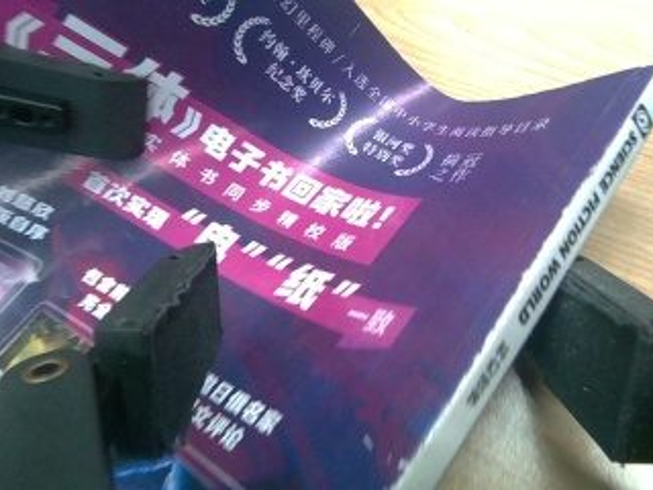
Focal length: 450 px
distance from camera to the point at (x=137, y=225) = 123 mm
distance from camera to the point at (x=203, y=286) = 80 mm
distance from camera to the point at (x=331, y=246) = 111 mm
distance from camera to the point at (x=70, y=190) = 125 mm
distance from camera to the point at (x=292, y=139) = 132 mm
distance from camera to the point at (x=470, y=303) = 67 mm
